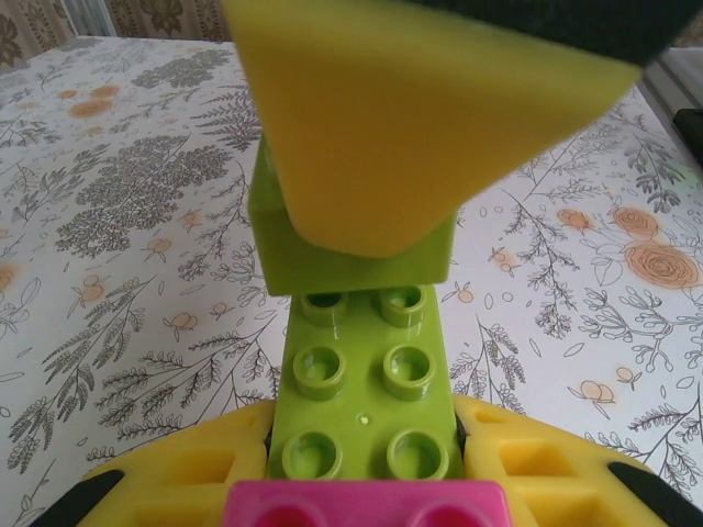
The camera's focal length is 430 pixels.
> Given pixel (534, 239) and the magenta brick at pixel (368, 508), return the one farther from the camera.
Pixel (534, 239)
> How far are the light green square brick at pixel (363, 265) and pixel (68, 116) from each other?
18.0 inches
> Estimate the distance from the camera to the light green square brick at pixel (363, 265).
2.8 inches
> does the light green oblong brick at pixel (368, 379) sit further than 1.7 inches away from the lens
Yes
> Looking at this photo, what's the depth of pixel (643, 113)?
15.2 inches
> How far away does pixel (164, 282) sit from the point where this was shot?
9.6 inches
